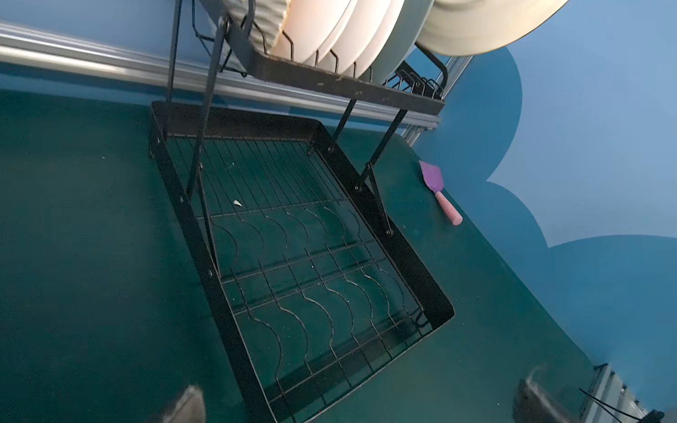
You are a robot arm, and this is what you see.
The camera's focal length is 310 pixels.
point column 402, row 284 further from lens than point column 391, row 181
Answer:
no
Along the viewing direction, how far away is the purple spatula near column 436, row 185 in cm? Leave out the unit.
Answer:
74.1
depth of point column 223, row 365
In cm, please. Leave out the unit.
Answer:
31.2
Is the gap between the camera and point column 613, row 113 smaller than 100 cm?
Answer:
yes
